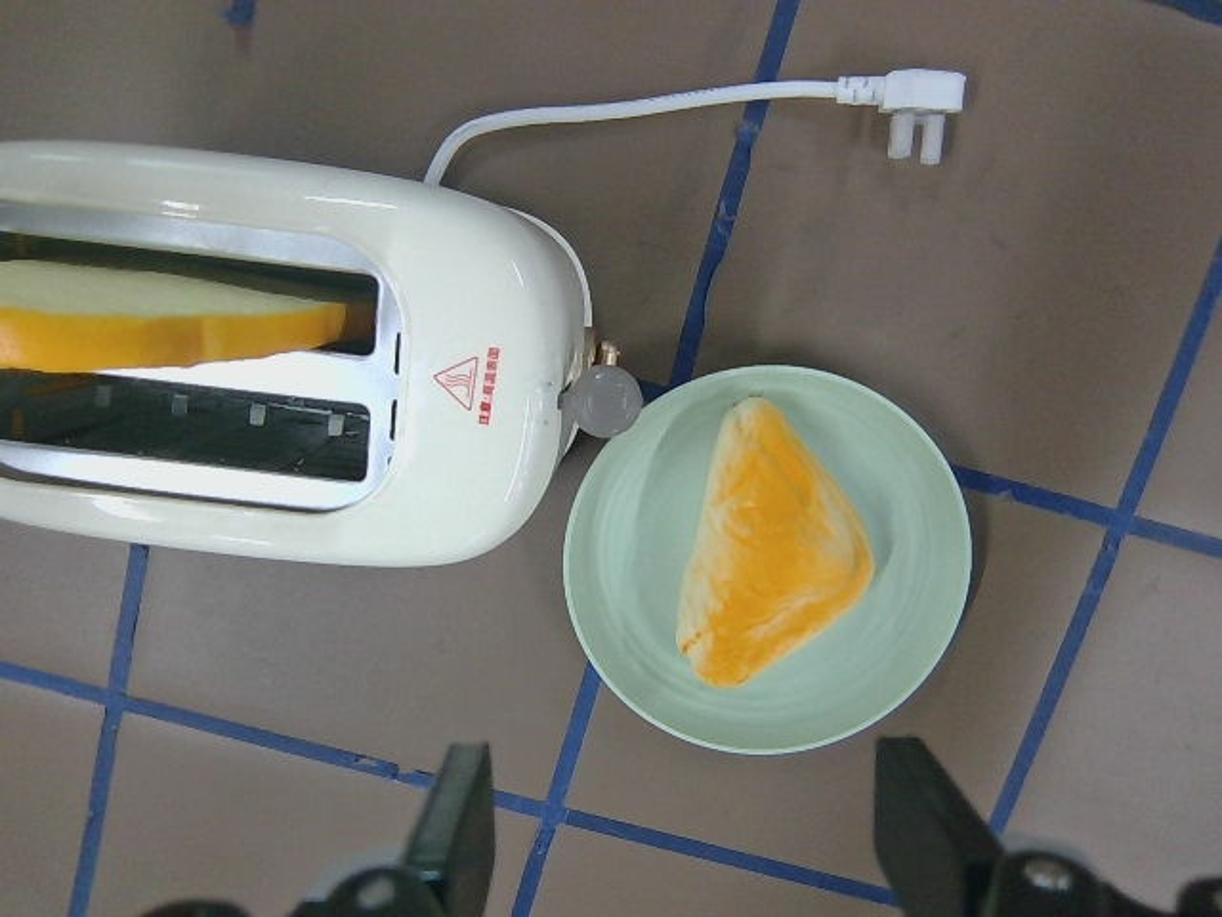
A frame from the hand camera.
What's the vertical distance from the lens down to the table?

441 mm

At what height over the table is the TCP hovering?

294 mm

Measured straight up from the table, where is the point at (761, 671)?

24 mm

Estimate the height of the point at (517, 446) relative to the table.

155 mm

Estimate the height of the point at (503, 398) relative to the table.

157 mm

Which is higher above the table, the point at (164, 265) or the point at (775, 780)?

the point at (164, 265)

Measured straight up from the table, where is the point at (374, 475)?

153 mm

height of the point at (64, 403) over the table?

138 mm

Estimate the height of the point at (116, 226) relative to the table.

156 mm

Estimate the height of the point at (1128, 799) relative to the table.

0 mm

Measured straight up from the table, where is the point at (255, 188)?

158 mm

